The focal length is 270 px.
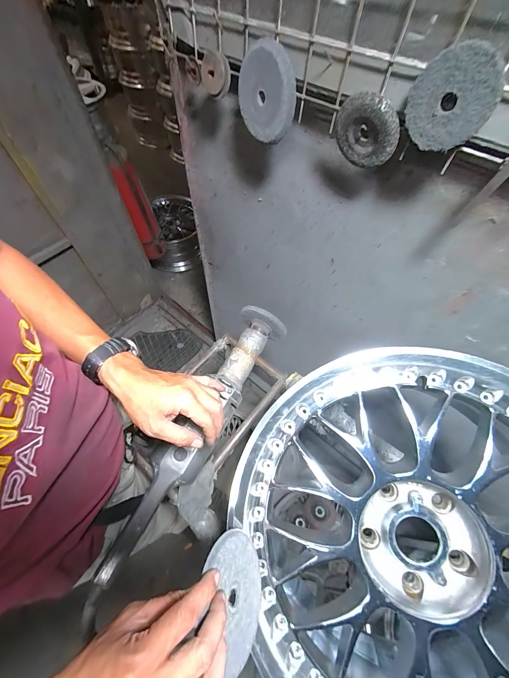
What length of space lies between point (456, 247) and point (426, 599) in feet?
1.568

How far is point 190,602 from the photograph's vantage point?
0.238m

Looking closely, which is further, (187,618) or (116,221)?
(116,221)

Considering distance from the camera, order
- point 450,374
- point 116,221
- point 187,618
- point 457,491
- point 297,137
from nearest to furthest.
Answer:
point 187,618 → point 457,491 → point 450,374 → point 297,137 → point 116,221

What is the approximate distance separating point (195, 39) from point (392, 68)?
1.081ft

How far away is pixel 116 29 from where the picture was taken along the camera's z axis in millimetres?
1695

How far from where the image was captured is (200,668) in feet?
0.707

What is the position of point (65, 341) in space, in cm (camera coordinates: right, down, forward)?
(-22.6, 0.4, 31.7)

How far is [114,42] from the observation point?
5.613 feet

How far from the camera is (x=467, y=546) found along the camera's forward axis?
326mm

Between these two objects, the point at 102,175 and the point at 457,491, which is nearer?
the point at 457,491

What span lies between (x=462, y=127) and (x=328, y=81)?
183mm

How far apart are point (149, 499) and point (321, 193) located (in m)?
0.615

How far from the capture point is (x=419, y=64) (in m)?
0.287

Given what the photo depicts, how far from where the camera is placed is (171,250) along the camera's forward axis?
1588 millimetres

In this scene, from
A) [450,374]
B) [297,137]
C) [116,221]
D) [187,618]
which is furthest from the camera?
[116,221]

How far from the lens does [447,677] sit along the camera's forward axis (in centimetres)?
35.6

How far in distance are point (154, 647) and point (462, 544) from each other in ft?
1.172

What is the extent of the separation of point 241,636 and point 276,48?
715 mm

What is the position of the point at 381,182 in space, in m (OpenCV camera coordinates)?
(0.199, -0.245, 0.414)

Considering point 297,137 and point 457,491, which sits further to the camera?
point 297,137

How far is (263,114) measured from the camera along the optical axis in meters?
0.397

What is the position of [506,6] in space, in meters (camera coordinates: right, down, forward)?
(0.218, -0.288, 0.229)
